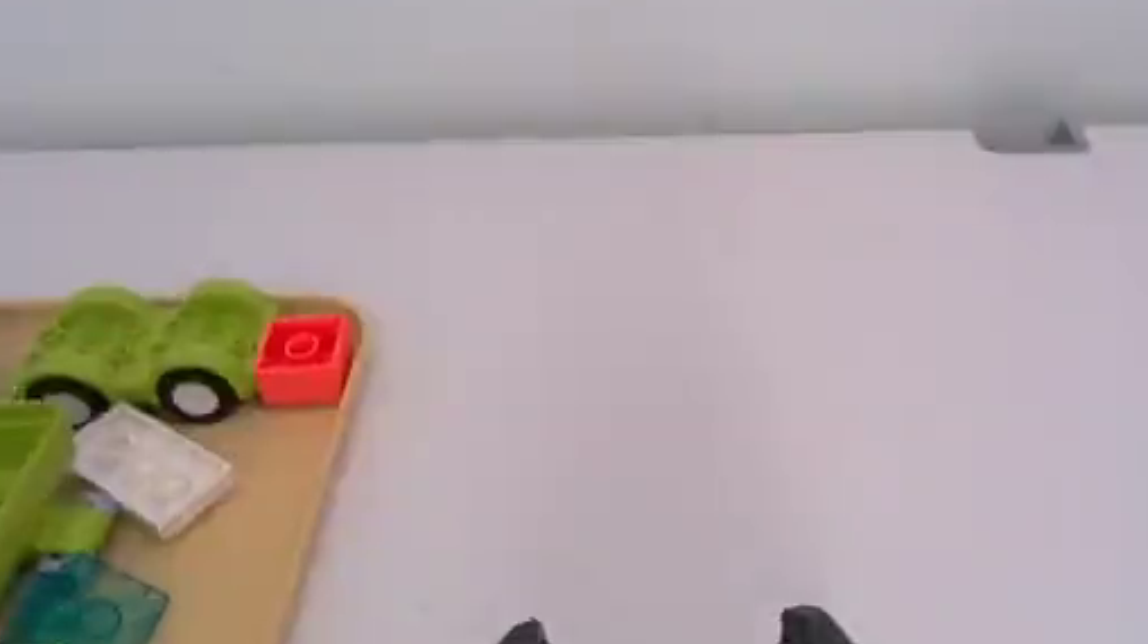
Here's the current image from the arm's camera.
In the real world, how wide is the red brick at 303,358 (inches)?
1.4 inches.
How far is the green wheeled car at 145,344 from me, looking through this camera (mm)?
354 millimetres.
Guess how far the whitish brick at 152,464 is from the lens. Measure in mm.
321 millimetres.
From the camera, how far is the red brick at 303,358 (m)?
0.354 metres.
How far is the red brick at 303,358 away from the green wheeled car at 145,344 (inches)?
2.6 inches.
